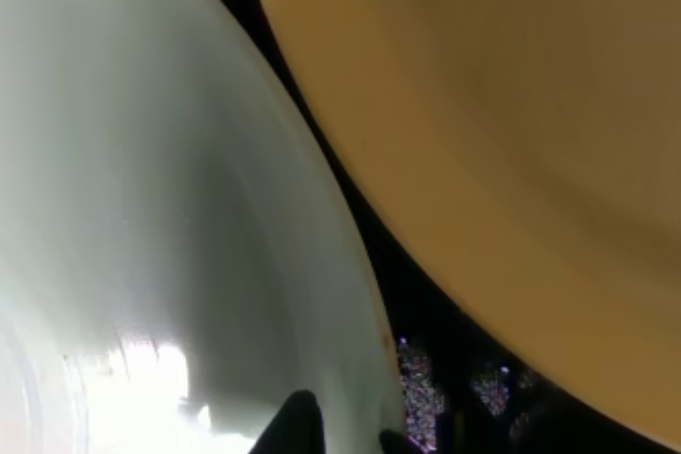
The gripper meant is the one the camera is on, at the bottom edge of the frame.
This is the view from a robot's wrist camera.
[INFO] the yellow plate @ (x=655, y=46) lateral offset from the fingertips: 3.9 centimeters to the right
[INFO] remaining TCP advance to the yellow plate: 1.7 centimeters
[INFO] gripper-frame up/down to the yellow plate: 5.2 centimeters up
